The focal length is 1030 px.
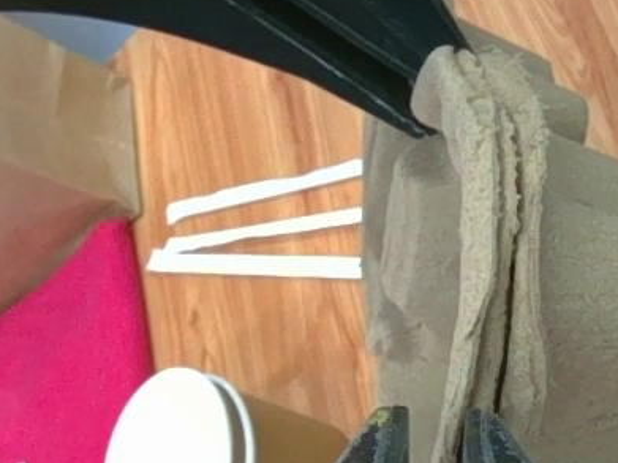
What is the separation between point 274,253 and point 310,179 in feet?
0.16

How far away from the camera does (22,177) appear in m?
0.69

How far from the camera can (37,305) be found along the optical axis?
76.2 centimetres

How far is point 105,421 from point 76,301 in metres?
0.10

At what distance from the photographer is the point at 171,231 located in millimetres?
699

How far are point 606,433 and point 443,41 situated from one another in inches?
3.86

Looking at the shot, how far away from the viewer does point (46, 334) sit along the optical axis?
0.74 meters

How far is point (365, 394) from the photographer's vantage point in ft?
1.72

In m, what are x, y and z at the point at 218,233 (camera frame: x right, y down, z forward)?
(-0.054, 0.002, 0.659)

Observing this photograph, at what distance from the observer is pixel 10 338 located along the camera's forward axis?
77.9cm

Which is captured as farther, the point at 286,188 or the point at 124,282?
the point at 124,282

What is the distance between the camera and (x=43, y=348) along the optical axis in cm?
74.1

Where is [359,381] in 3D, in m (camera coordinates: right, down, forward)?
(0.027, 0.078, 0.529)

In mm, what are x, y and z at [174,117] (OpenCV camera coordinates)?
(-90, -77, 736)

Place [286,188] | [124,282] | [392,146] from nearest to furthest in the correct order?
[392,146], [286,188], [124,282]

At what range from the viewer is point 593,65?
0.47 metres

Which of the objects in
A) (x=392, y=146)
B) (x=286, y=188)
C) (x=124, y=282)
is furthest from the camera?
(x=124, y=282)

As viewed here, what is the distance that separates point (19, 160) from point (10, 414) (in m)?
0.19

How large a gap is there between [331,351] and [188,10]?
35.9cm

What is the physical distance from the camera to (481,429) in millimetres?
133

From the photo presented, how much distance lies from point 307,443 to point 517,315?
328mm
